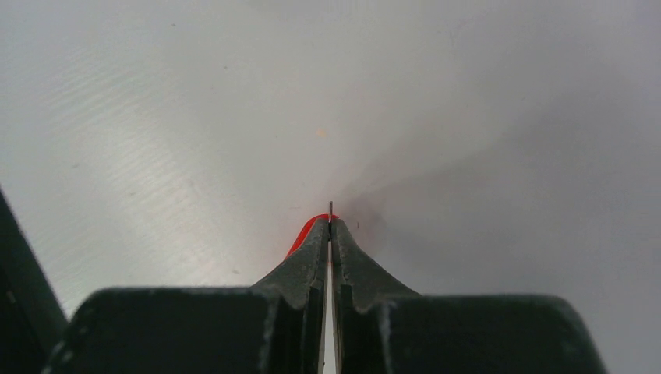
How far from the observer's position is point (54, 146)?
0.176m

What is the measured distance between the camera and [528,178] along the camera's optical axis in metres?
0.173

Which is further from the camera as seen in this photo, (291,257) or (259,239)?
(259,239)

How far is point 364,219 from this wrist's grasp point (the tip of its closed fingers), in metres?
0.029

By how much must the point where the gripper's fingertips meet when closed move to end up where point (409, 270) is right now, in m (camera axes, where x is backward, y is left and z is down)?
(-0.021, -0.041, 0.025)

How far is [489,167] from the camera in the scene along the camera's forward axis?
17.3cm

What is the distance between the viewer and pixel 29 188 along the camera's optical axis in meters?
0.175

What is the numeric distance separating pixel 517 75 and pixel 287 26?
125mm

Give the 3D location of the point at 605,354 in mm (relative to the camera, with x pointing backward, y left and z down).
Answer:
(-167, -137, 84)

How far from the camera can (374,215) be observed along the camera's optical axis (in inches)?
6.78

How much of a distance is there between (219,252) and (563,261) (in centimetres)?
17.7

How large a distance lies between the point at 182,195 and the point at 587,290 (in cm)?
21.4

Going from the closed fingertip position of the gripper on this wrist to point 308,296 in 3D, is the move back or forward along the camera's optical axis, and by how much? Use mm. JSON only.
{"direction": "back", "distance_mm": 78}

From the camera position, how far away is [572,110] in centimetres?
17.4

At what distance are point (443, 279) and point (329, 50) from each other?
0.437ft

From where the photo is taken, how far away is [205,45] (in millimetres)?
178

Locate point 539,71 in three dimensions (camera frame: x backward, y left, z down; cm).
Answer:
(-17.6, -10.9, -6.1)

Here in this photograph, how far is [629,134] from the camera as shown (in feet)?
0.569

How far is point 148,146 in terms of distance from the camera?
175 millimetres

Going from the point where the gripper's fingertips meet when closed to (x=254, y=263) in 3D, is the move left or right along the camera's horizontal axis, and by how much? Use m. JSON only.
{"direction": "left", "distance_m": 0.039}

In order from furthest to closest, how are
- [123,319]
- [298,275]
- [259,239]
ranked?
1. [259,239]
2. [298,275]
3. [123,319]

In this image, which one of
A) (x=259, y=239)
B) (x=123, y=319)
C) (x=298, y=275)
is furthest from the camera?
(x=259, y=239)

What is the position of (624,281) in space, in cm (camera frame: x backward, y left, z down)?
(-16.9, -14.9, 4.8)

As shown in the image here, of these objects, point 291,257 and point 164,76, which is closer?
point 291,257

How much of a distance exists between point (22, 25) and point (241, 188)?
0.149 m

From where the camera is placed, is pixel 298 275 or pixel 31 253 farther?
pixel 31 253

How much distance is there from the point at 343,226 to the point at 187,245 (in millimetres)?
89
